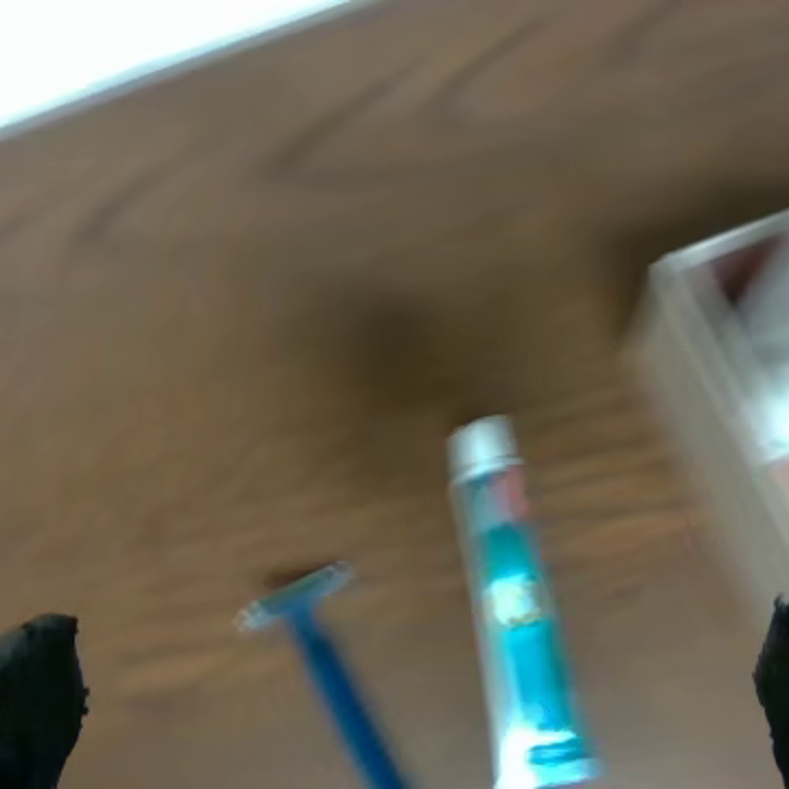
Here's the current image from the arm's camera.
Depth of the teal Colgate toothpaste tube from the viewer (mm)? about 270 millimetres
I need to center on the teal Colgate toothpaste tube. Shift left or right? right
